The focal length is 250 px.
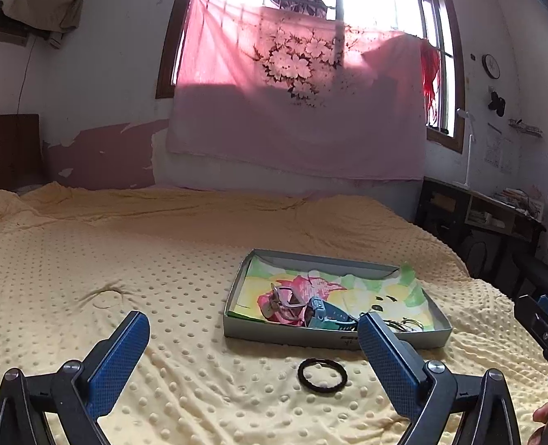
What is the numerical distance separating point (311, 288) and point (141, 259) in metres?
0.341

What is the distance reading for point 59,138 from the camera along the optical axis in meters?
1.045

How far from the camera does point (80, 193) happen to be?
0.995 metres

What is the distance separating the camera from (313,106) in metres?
1.115

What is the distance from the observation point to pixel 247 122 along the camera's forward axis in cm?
111.9

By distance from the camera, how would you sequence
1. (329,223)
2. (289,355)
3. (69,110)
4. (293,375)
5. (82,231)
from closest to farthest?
(293,375)
(289,355)
(82,231)
(329,223)
(69,110)

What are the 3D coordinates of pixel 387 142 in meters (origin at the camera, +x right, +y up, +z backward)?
(0.590, 0.421, -1.151)

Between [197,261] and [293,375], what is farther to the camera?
[197,261]

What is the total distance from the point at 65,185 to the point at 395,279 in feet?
5.643

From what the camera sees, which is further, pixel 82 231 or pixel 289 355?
pixel 82 231

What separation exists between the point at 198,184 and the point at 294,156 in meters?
0.494

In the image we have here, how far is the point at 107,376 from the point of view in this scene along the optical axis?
5.9 centimetres

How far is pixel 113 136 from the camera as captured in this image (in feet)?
3.593

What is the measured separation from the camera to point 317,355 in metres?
0.277

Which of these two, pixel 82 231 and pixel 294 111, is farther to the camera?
pixel 294 111

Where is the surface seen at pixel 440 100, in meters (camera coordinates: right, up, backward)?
(1.060, 0.788, -1.184)

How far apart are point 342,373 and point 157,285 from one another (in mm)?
315

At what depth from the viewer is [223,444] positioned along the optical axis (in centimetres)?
15.5

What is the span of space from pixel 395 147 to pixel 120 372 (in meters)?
1.367

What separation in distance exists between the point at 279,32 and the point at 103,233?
1217 millimetres

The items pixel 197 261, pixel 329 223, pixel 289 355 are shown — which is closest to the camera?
pixel 289 355

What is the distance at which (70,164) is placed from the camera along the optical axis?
1105 millimetres

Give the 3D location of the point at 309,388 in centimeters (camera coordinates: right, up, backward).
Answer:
(4.2, -17.7, -22.5)
